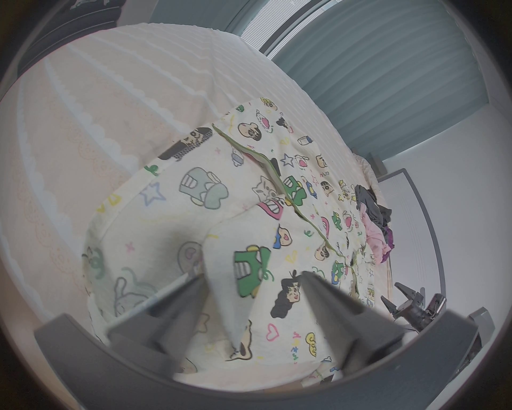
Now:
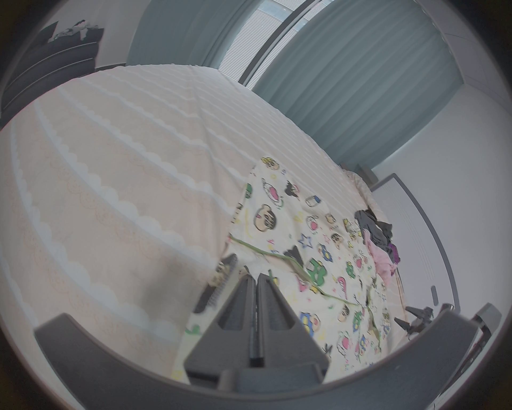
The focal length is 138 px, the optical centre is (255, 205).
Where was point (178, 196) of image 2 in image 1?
[178, 94]
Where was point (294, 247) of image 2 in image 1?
[274, 159]
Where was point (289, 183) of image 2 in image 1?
[282, 118]
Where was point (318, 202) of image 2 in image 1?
[310, 142]
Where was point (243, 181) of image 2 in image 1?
[237, 104]
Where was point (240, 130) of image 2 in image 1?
[246, 78]
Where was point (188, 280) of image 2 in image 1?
[165, 137]
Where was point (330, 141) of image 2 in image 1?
[344, 122]
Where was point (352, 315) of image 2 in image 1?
[332, 261]
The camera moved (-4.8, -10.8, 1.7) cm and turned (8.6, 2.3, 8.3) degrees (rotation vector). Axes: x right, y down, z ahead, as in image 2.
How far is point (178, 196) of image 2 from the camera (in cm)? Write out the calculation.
Match in image 1: (178, 94)
Lens distortion: too large to triangulate
Depth ≈ 15.0 cm
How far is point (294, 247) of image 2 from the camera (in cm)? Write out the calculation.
Match in image 1: (274, 159)
Lens distortion: small
With the camera's turn undone = (274, 159) rotated by (-8.6, -2.3, -8.3) degrees = (263, 179)
Disparity in y = 179 - 247 = -68 px
Pixels from centre = 179 - 205 = -26 px
Depth = (focal length × move down - pixels from centre × move ahead) / disparity = (138 × (-10.8) - (-26) × 1.7) / (-68) = (-1490.4 - (-44.2)) / (-68) = -1446.2 / (-68) = 21.3 cm
